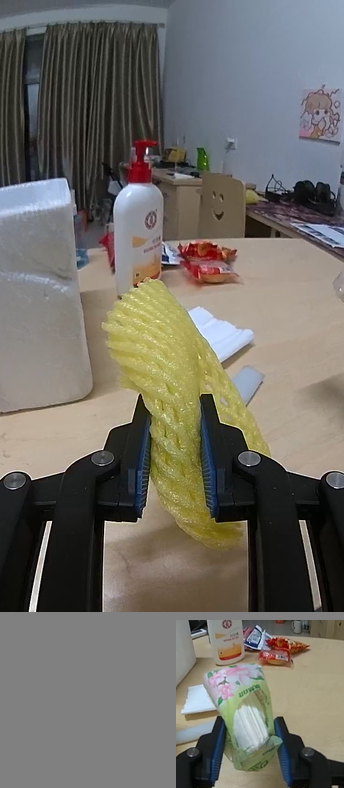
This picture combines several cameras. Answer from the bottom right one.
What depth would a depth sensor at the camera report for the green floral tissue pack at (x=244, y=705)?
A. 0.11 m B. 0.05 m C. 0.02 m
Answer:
A
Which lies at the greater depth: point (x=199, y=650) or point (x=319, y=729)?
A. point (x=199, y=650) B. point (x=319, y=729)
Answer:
A
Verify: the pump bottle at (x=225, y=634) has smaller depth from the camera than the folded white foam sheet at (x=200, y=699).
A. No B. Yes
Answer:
A
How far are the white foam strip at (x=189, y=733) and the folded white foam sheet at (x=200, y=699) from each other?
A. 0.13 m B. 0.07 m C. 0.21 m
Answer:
B
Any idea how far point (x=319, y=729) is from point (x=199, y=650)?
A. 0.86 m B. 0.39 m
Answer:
B
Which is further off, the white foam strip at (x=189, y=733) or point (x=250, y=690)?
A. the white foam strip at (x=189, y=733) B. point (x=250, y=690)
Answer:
A
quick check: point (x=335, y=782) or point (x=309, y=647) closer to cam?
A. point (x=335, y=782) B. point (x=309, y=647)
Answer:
A
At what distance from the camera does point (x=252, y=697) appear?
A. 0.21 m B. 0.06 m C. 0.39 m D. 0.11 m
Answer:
D
